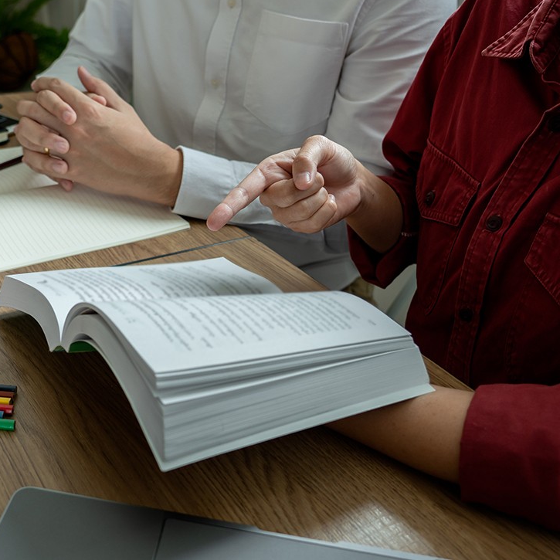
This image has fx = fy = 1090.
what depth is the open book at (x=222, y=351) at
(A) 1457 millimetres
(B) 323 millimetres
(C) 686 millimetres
C
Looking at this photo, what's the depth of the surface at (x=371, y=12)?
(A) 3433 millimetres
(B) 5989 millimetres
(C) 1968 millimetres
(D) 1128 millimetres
D
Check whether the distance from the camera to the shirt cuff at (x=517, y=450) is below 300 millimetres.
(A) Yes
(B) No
B
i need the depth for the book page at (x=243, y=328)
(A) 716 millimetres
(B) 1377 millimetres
A
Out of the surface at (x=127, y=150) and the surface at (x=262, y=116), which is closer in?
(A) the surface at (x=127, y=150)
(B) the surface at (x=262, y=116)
A
